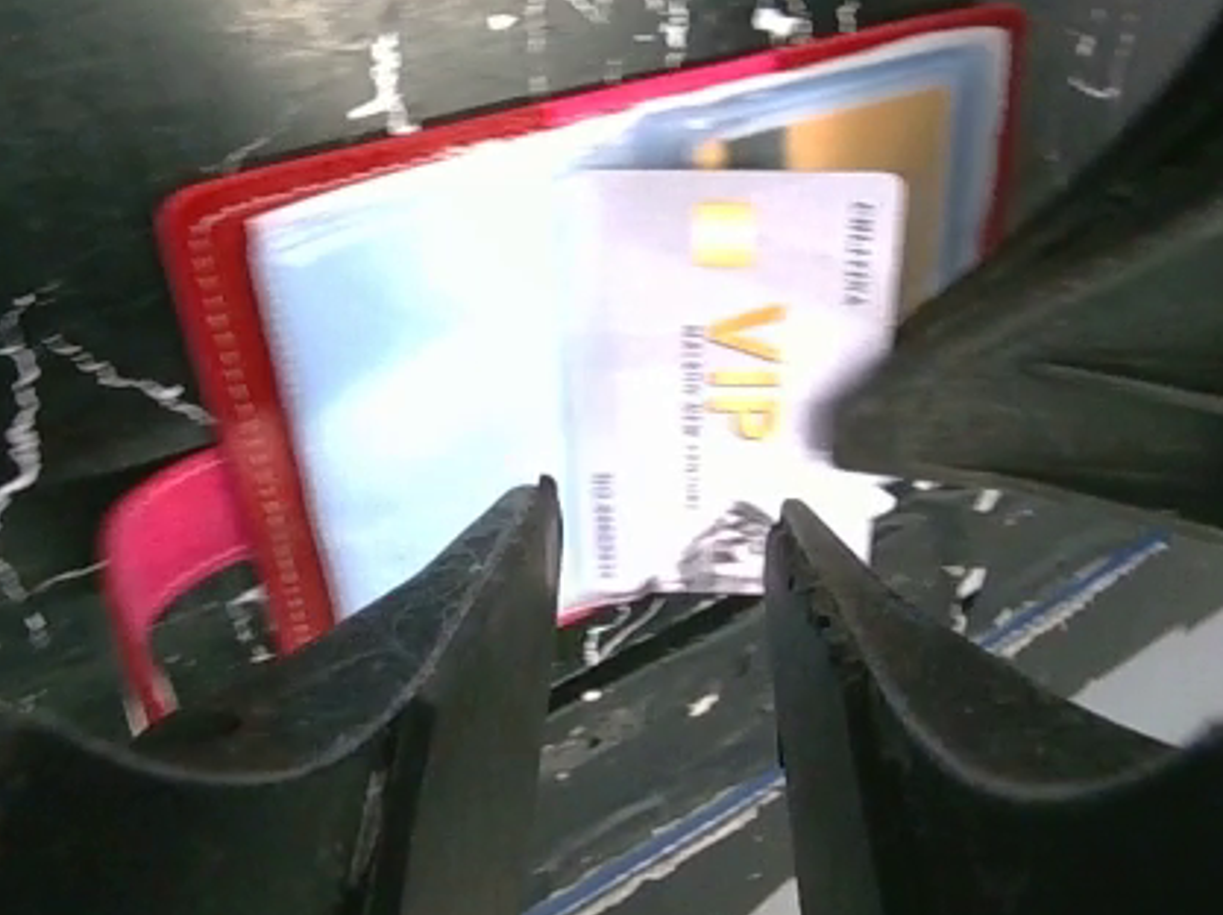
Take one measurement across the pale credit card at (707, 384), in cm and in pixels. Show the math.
True span: about 4.7 cm
Opposite edges: (567, 384), (843, 384)
Span in the image = 843 - 567 = 276 px
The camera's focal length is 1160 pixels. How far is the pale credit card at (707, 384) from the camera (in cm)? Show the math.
Depth = focal length * true span / span in the image = 1160 * 4.7 / 276 = 19.8 cm
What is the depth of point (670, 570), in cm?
22.0
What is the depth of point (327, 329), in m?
0.17
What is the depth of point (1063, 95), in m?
0.25
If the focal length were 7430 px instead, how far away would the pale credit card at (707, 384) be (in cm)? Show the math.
Depth = focal length * true span / span in the image = 7430 * 4.7 / 276 = 126.5 cm
